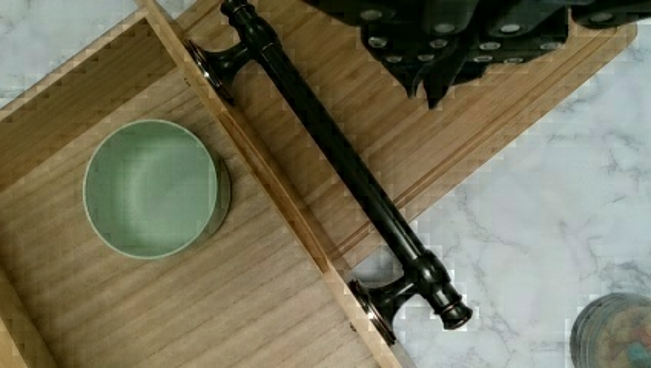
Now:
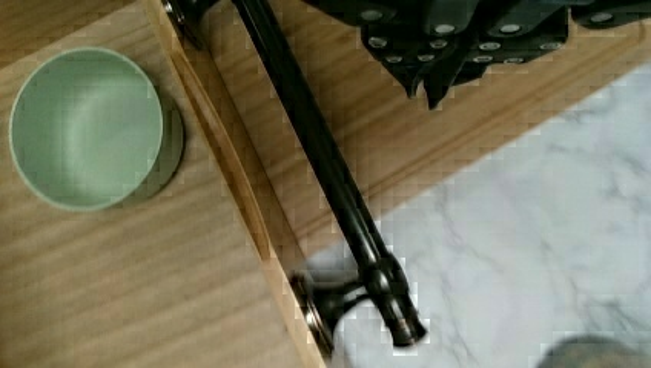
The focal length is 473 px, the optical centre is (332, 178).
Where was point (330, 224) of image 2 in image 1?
[368, 236]
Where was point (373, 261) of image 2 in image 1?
[415, 258]
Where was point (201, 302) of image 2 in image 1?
[267, 322]
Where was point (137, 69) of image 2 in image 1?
[186, 131]
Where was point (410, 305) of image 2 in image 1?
[454, 292]
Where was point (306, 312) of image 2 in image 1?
[366, 309]
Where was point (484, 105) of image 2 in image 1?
[484, 109]
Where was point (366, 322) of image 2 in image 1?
[414, 317]
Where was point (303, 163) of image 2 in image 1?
[336, 186]
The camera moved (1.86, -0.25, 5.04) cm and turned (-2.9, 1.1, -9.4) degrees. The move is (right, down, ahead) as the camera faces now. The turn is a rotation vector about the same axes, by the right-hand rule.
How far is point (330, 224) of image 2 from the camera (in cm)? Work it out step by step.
In image 1: (368, 236)
Lens distortion: small
Corrected for the turn = (368, 236) rotated by (2.9, -1.1, 9.4) degrees = (351, 216)
Parallax in x = 351 - 330 = 21 px
Pixels from centre = 351 - 332 = 19 px
Depth = (focal length * move right - pixels from centre * move ahead) / parallax = (473 * 1.86 - 19 * 5.04) / 21 = (879.78 - 95.76) / 21 = 784.02 / 21 = 37.3 cm
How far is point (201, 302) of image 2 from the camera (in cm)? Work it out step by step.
In image 1: (267, 322)
Lens distortion: small
Corrected for the turn = (267, 322) rotated by (2.9, -1.1, 9.4) degrees = (238, 284)
Parallax in x = 238 - 201 = 37 px
Pixels from centre = 238 - 332 = -94 px
Depth = (focal length * move right - pixels from centre * move ahead) / parallax = (473 * 1.86 - (-94) * 5.04) / 37 = (879.78 - (-473.76)) / 37 = 1353.54 / 37 = 36.6 cm
